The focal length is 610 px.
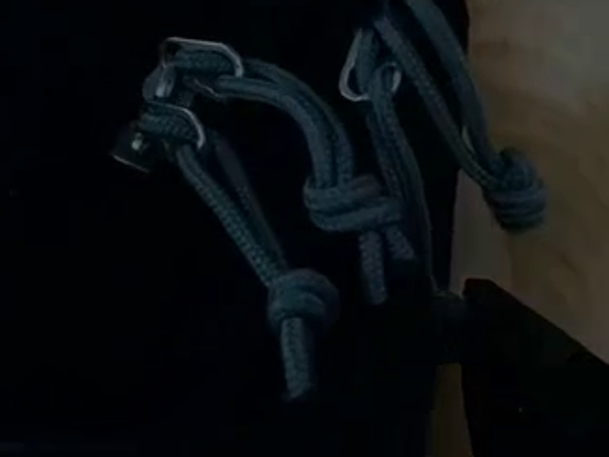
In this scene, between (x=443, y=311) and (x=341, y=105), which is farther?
(x=341, y=105)

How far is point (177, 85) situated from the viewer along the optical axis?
127 millimetres

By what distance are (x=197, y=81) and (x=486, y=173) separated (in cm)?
6.1

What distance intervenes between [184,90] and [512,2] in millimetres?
80

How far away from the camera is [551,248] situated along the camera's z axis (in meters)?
0.120

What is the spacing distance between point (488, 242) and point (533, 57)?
4.5 centimetres

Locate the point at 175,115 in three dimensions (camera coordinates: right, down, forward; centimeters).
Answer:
(-2.6, -2.3, 12.7)

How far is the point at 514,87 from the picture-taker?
133mm

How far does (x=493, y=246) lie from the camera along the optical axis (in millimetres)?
125

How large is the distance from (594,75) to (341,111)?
5.6 centimetres

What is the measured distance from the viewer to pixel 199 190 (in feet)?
0.406

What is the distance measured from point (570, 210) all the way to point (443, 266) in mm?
29

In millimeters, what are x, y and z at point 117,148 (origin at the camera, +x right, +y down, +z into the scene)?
(-40, -17, 135)

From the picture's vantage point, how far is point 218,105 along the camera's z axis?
126 mm

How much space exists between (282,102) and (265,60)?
1.3cm

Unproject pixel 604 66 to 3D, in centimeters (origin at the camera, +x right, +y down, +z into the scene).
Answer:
(6.5, -3.5, 12.3)

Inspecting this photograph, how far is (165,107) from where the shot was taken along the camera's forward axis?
12.7 centimetres

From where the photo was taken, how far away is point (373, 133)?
0.382 feet

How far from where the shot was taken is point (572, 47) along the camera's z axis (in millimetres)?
128

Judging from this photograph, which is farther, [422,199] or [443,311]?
[422,199]
